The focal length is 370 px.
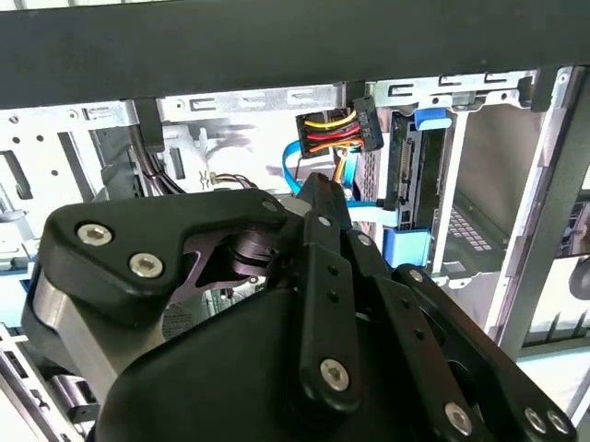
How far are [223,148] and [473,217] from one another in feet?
0.76

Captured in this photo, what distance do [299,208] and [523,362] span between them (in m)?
0.52

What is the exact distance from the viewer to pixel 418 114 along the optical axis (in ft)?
0.61

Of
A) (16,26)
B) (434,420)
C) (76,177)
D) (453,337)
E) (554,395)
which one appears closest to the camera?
(434,420)

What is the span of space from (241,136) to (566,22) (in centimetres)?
25.2

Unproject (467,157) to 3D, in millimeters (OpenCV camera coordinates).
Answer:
(147, -53, 308)

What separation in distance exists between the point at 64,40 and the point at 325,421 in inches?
6.43

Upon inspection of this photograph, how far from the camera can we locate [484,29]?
0.504ft

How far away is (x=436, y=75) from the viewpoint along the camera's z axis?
16.3 cm

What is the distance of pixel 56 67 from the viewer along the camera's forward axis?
0.15 metres

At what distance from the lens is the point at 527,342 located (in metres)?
0.53

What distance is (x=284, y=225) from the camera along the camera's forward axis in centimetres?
12.0

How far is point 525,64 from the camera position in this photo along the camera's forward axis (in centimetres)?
16.2

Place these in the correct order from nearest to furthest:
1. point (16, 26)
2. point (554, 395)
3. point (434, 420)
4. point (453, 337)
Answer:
point (434, 420), point (453, 337), point (16, 26), point (554, 395)

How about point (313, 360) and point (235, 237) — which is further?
point (235, 237)

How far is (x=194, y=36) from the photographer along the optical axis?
0.478ft

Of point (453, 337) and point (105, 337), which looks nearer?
point (105, 337)

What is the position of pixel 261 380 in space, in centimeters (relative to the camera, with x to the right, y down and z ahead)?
(-0.6, 3.0, 6.7)

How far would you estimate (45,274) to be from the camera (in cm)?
7.5

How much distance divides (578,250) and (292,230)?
464mm

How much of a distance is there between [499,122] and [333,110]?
134 millimetres

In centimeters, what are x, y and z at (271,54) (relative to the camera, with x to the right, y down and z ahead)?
(-1.0, -6.9, 15.2)

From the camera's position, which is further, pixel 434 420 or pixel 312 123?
pixel 312 123
